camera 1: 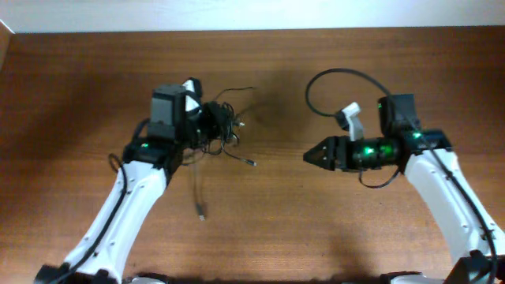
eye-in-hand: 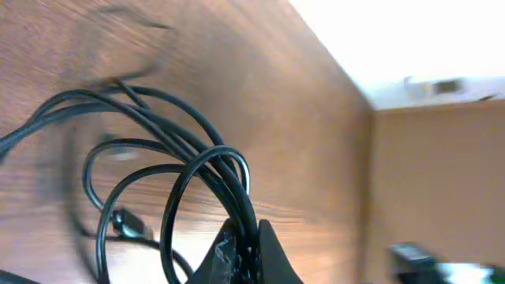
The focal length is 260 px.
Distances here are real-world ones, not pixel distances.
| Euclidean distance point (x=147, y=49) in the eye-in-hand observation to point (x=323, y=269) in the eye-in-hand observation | 58.5 centimetres |
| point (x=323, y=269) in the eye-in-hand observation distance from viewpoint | 59.9 centimetres |
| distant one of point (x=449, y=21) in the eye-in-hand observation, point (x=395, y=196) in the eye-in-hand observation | point (x=395, y=196) in the eye-in-hand observation |
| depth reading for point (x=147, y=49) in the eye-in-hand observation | 27.1 centimetres |
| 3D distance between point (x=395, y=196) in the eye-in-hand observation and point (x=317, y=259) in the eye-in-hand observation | 45.1 centimetres |
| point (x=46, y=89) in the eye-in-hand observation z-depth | 20.5 centimetres |
